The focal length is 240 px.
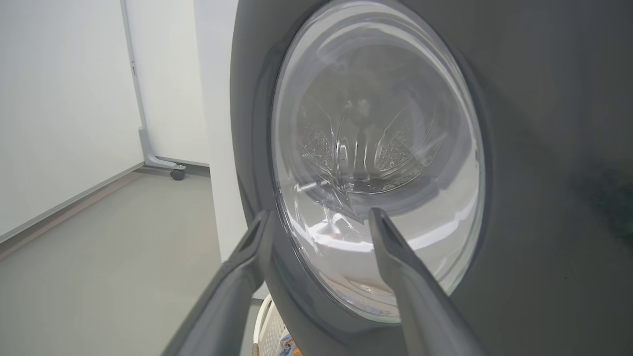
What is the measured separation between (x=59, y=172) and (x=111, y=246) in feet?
1.057

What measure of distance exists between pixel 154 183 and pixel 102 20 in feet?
2.192

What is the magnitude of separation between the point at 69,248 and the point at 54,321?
0.284 m

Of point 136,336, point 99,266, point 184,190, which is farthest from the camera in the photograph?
point 184,190

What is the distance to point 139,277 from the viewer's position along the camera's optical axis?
0.662 meters

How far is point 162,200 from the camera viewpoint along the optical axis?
3.354 ft

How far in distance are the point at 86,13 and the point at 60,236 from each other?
2.486ft

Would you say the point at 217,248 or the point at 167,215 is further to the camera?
the point at 167,215

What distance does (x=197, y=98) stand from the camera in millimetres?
1021

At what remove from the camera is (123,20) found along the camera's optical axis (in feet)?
2.983

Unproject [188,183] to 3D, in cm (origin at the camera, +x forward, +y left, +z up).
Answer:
(117.2, 62.6, 3.2)

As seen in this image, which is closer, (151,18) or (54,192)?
(54,192)

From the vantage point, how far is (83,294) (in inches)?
23.26

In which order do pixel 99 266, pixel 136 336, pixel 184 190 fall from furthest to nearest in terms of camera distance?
pixel 184 190
pixel 99 266
pixel 136 336

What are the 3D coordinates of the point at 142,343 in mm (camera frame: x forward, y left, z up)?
(511, 381, -336)

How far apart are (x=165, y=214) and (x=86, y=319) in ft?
1.462

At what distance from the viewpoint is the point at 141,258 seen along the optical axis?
0.722 meters

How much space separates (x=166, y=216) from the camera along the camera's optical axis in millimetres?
923

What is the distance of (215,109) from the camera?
0.407 m

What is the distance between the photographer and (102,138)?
0.923 m

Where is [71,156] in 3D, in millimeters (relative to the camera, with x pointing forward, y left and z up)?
(809, 860, 119)

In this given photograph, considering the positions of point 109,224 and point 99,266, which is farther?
point 109,224

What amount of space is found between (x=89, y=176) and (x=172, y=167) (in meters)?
0.334
